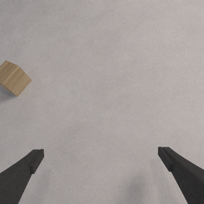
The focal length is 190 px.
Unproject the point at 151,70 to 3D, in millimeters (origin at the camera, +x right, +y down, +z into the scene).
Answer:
(52, -33, 200)

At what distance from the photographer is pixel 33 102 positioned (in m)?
0.221

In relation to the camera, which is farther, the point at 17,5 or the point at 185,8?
the point at 17,5

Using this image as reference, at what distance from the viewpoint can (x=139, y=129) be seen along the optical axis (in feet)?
0.560

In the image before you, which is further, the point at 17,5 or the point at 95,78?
the point at 17,5

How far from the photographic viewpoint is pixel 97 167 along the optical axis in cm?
16.3

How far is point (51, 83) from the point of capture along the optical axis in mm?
229

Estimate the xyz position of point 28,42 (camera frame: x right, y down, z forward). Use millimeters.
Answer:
(-113, -91, 287)

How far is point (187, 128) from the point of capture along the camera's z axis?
0.526ft

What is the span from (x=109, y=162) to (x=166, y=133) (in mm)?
54

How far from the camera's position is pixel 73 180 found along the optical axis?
16.3 centimetres

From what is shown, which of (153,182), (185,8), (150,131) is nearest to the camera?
(153,182)

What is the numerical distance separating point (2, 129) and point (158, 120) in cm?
17.0

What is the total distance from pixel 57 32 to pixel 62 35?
1.2 cm

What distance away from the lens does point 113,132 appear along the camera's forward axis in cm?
17.6

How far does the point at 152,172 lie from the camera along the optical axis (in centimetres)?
15.0

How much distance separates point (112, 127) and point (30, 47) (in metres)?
0.186

